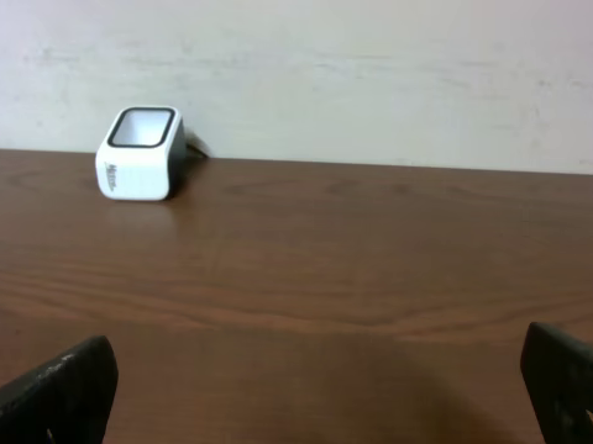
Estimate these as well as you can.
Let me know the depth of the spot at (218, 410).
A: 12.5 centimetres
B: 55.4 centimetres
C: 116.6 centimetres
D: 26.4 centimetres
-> D
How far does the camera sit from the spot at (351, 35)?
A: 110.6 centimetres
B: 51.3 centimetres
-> B
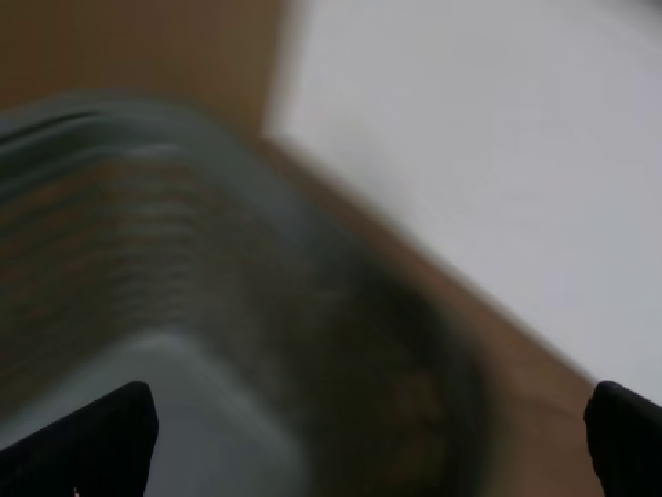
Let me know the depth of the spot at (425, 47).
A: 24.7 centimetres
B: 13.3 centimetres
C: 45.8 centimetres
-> C
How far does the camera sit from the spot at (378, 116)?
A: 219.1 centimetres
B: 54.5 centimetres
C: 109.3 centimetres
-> B
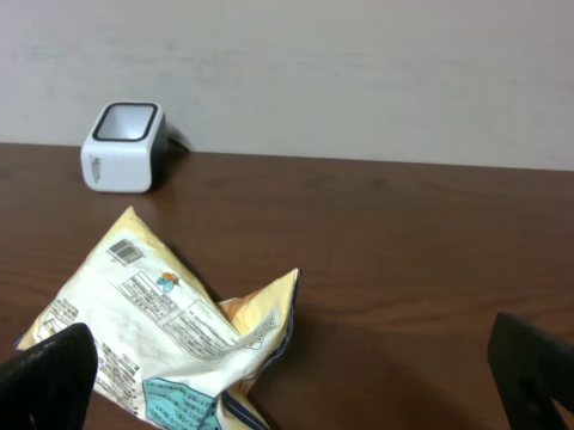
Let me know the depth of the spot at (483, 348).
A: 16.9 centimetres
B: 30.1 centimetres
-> B
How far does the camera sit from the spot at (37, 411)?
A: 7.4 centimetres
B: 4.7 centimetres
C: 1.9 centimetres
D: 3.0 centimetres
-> A
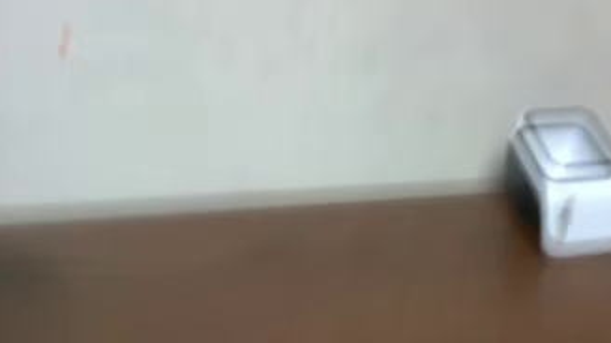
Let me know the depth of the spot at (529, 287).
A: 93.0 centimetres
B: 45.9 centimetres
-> B
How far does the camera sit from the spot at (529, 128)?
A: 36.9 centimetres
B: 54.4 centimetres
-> B
